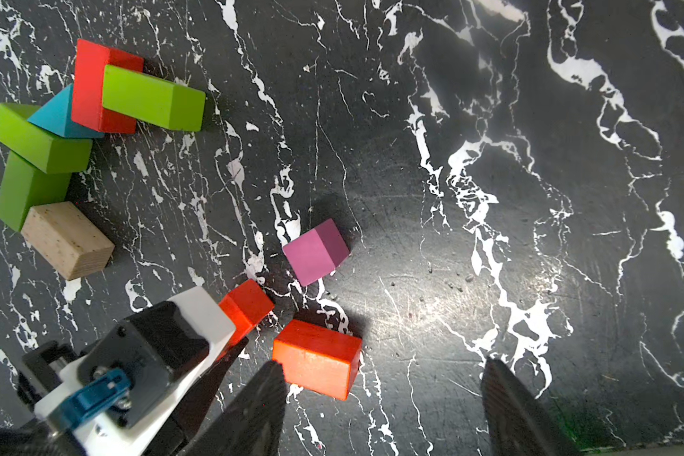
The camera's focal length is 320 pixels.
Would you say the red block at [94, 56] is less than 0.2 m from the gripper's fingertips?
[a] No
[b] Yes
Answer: a
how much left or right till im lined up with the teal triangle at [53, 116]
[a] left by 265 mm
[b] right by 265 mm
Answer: a
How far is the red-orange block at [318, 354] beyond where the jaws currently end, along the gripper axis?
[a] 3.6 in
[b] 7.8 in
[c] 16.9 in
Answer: a
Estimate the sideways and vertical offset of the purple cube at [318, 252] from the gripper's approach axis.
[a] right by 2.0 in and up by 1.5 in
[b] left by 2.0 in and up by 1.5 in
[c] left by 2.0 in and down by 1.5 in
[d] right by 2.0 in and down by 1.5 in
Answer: c
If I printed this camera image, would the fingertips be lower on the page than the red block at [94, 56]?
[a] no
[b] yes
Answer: b
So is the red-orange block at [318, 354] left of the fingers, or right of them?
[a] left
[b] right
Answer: a
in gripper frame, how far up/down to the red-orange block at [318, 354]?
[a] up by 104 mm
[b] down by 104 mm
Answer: b
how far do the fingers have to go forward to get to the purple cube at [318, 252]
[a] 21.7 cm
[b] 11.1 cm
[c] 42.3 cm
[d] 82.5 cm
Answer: b
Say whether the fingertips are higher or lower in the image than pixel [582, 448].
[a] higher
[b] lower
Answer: a
